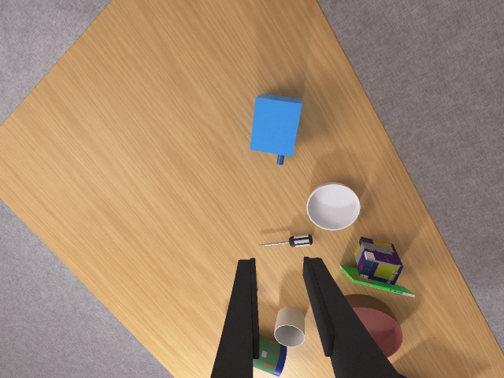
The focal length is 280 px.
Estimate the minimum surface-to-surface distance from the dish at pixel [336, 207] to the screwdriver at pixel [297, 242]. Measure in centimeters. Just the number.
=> 2.9
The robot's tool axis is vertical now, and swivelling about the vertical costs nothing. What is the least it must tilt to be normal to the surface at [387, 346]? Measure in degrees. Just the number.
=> 83
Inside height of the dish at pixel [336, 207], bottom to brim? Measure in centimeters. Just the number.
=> 1.5
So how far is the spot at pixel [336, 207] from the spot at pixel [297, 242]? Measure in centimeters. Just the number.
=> 9.3
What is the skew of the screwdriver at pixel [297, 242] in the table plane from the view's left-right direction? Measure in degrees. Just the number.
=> 15
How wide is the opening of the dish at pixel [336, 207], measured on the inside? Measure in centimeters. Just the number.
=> 8.1
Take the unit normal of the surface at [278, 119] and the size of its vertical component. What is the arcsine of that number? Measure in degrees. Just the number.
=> 90
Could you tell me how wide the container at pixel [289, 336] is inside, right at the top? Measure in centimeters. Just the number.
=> 5.9
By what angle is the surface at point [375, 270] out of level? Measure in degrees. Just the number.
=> 0
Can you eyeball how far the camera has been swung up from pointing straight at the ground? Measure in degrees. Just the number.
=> 26
